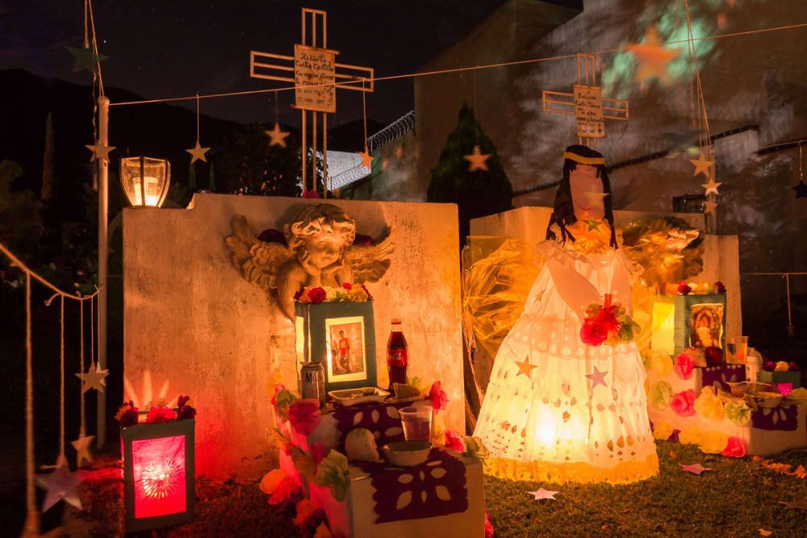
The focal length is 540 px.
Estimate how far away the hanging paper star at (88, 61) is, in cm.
380.9
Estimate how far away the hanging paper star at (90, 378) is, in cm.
344.5
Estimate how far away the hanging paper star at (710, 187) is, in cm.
577.0
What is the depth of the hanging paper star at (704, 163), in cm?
544.1
